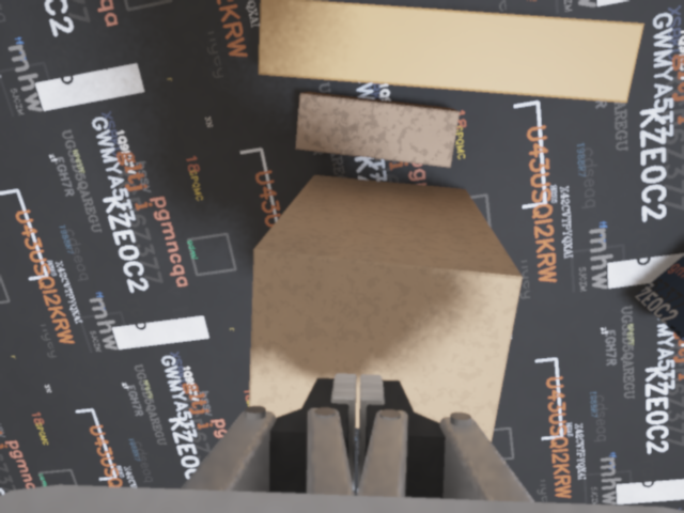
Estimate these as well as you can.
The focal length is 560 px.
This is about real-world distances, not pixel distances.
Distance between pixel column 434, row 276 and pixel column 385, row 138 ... 123 millimetres
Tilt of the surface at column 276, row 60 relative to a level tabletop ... 0 deg
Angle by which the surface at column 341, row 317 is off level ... 0 deg
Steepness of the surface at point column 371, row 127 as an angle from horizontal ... 0 deg
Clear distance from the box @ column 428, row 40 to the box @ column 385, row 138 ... 8 millimetres
